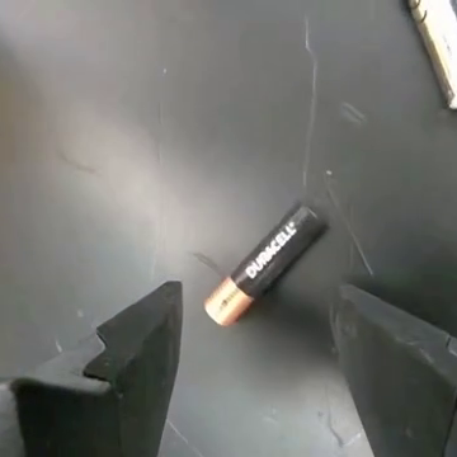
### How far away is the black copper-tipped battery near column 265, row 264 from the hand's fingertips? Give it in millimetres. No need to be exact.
27

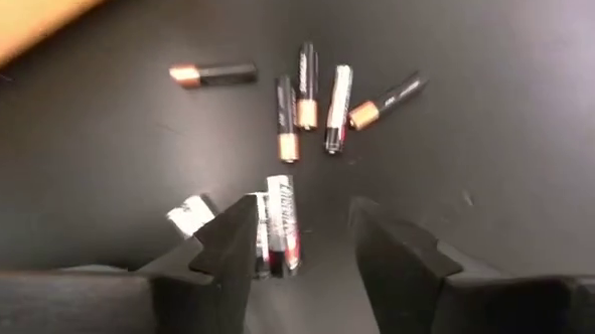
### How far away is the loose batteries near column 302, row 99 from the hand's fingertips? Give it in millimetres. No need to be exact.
74

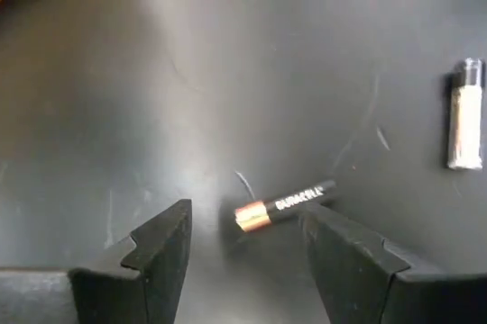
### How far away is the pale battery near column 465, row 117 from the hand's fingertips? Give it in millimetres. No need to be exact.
107

